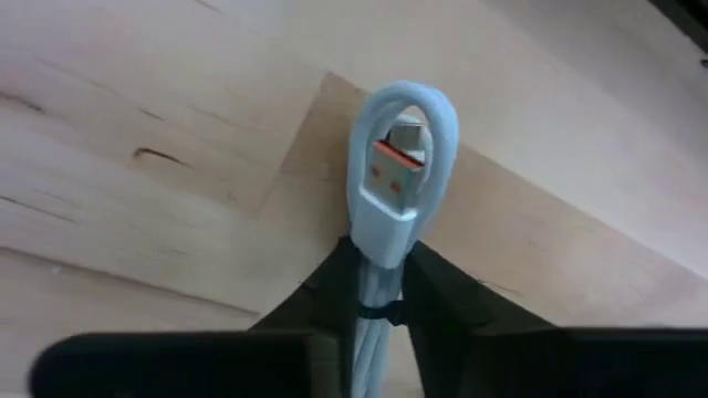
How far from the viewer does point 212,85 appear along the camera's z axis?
0.273 ft

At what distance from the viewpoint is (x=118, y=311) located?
0.343ft

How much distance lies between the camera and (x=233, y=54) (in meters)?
0.081

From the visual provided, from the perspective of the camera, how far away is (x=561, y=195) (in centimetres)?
11.1

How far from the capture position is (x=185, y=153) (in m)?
0.089

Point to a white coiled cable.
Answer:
(389, 181)

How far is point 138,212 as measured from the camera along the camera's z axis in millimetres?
93

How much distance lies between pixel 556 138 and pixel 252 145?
0.085 meters

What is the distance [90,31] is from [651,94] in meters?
0.143

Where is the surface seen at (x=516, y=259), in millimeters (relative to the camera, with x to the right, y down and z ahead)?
(54, 21, 119)

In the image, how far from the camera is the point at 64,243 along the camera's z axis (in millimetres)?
94

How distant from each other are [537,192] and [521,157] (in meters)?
0.014

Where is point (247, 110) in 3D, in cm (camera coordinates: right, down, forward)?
(-2.5, -2.1, 8.7)

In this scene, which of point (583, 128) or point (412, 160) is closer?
point (412, 160)

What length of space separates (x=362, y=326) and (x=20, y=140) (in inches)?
3.77

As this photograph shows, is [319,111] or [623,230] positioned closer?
[319,111]

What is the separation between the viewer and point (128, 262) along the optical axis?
98 millimetres
